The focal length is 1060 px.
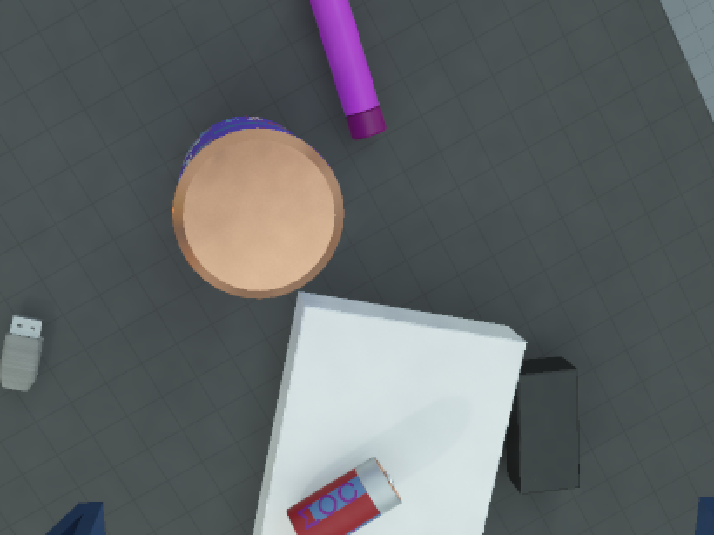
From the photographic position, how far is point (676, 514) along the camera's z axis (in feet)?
1.931

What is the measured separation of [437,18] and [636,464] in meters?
0.262

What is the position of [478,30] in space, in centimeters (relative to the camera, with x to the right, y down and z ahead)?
(5.9, -11.7, 52.5)

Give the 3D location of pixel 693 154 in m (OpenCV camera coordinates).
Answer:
(0.174, -0.058, 0.552)

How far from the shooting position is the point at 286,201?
0.404 m

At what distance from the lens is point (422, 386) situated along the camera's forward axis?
51.7cm

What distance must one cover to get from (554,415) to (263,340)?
0.153 metres

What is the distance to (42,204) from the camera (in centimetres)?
51.0

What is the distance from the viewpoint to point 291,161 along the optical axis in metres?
0.401

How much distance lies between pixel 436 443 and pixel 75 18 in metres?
0.268

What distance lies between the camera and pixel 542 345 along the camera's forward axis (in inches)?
22.02

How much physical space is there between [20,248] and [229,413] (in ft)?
0.437

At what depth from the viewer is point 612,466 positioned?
578 millimetres

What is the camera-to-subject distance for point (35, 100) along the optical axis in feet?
1.644
